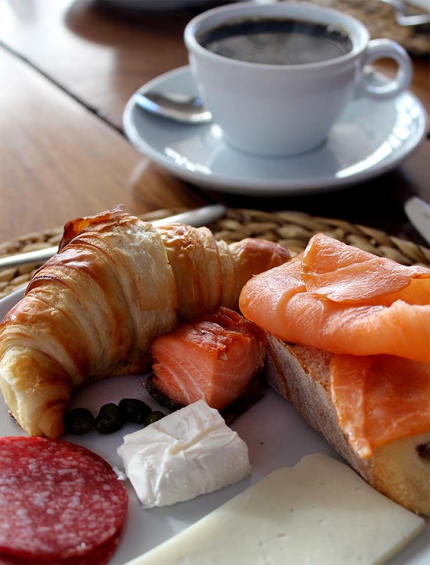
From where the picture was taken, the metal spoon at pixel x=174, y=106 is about 55.5 cm away.
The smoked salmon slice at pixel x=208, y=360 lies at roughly 37.0 cm from the camera.
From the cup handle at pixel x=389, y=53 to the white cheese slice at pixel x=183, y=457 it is 26.0 cm.
